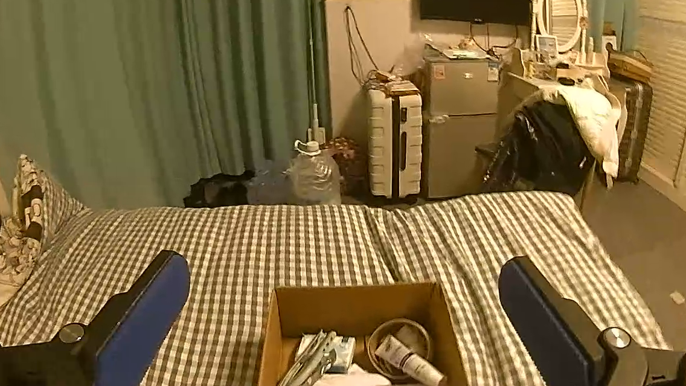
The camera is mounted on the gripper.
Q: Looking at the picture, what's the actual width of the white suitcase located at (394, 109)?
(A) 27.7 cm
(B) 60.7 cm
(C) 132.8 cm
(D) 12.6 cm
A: (A) 27.7 cm
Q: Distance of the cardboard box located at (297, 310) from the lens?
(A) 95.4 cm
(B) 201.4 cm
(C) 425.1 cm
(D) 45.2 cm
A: (D) 45.2 cm
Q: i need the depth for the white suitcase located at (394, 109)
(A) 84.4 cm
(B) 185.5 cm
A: (B) 185.5 cm
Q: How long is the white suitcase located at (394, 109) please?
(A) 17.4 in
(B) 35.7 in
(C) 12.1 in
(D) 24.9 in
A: (D) 24.9 in
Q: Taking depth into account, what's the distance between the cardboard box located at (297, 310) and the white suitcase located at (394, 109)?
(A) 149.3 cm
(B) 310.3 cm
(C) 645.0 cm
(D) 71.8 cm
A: (A) 149.3 cm
